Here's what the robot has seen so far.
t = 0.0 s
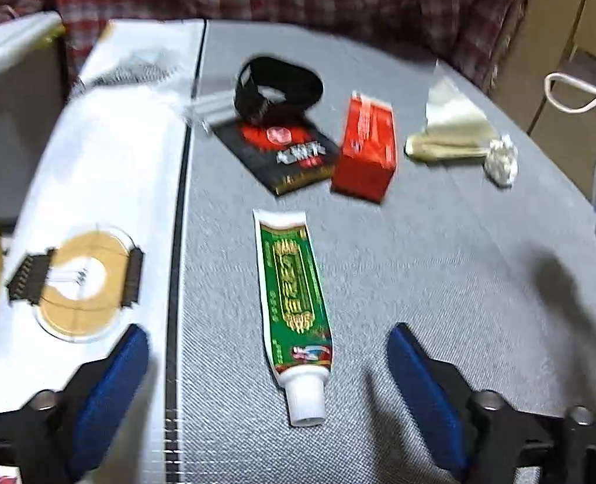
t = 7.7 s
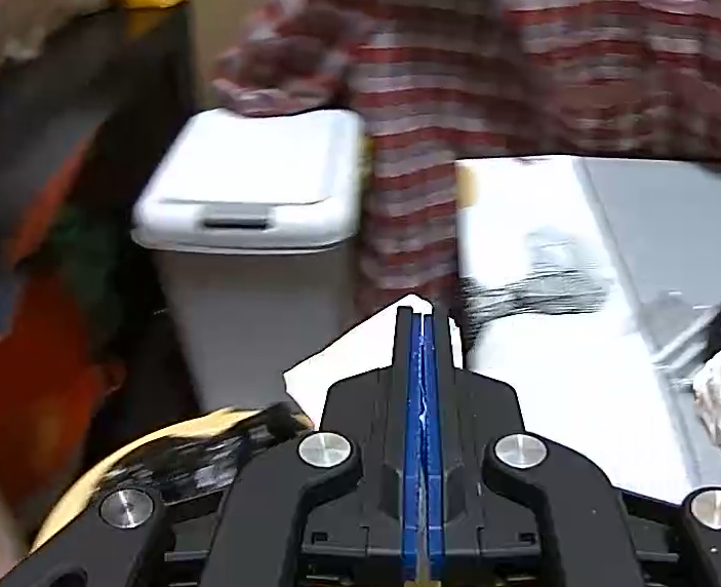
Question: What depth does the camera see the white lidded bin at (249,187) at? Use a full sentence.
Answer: Relative to the camera, the white lidded bin at (249,187) sits at a depth of 0.545 m.

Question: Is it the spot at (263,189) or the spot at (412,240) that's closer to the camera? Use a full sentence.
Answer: Depth-wise, of the spot at (263,189) and the spot at (412,240), the nearer is the spot at (263,189).

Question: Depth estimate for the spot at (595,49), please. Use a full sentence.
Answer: Relative to the camera, the spot at (595,49) sits at a depth of 0.617 m.

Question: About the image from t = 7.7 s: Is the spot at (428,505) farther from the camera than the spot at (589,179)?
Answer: No.

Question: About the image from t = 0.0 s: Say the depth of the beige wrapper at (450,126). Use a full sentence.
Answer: The photo places the beige wrapper at (450,126) at a depth of 0.252 m.

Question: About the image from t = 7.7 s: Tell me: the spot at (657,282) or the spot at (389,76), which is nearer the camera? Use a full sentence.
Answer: The spot at (657,282) and the spot at (389,76) differ in depth, and the closer of them is the spot at (657,282).

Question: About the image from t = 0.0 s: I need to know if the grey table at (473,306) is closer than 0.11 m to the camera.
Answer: No.

